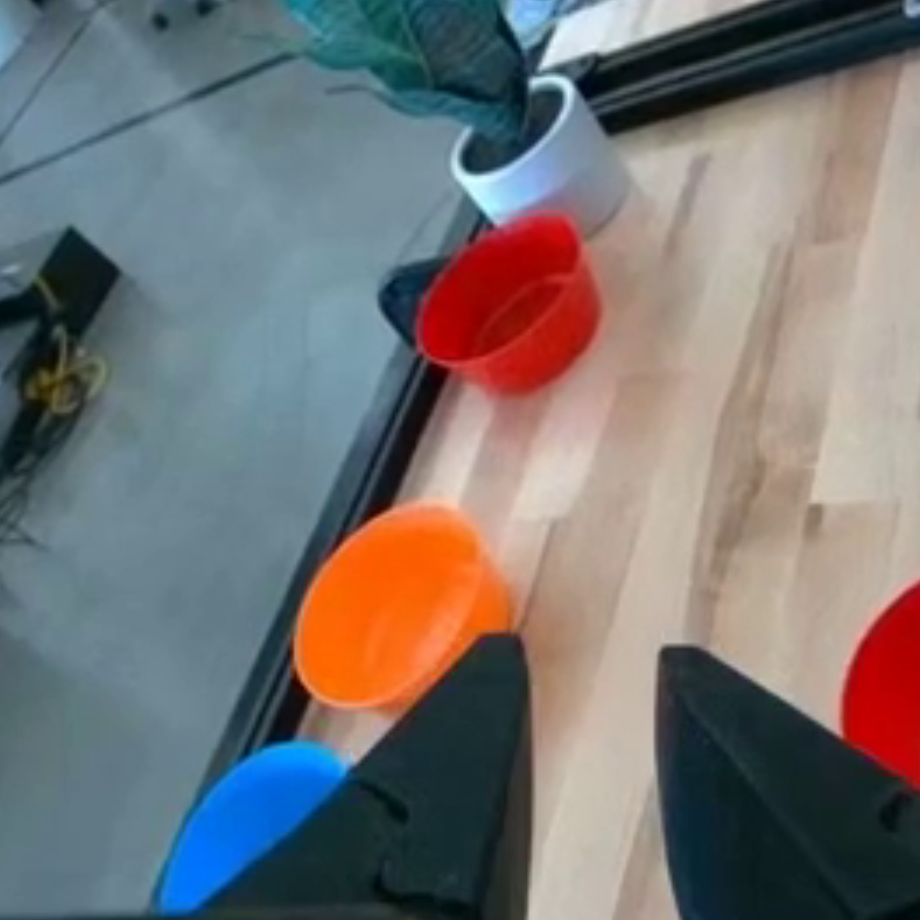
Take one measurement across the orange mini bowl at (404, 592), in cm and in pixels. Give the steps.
Actual span ≈ 11.6 cm
Opposite edges: (303, 678), (481, 542)
Span in the image = √((481 - 303)² + (678 - 542)²) = 224 px
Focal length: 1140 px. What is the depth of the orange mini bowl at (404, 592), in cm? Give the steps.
Depth = focal length · actual span / span in the image = 1140 · 11.6 / 224 = 59.0 cm
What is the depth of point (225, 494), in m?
2.570
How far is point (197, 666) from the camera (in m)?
2.263
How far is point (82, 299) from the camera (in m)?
3.549
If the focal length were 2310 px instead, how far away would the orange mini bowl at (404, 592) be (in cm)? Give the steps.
Depth = focal length · actual span / span in the image = 2310 · 11.6 / 224 = 119.6 cm
